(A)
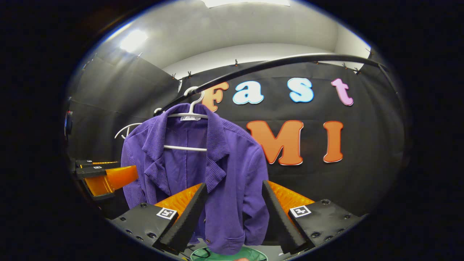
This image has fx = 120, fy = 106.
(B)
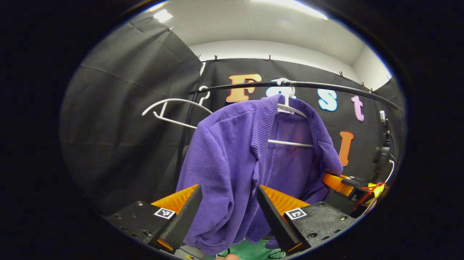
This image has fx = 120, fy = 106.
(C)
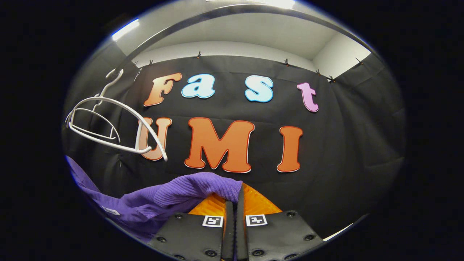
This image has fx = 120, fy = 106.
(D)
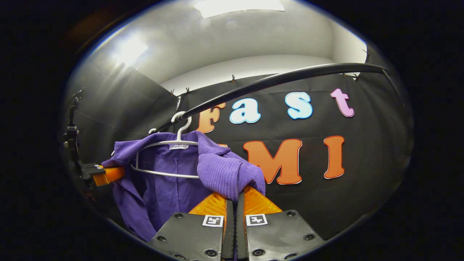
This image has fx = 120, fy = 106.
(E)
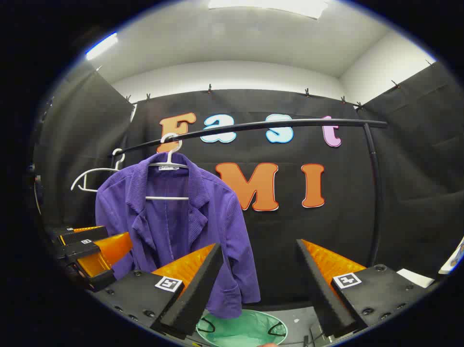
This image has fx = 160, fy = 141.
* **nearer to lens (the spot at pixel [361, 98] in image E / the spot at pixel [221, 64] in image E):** The spot at pixel [361, 98] in image E
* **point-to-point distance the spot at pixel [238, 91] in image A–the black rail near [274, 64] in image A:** 752 mm
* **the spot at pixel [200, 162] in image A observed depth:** 316 mm
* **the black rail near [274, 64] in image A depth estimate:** 179 mm
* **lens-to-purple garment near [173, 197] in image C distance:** 97 mm
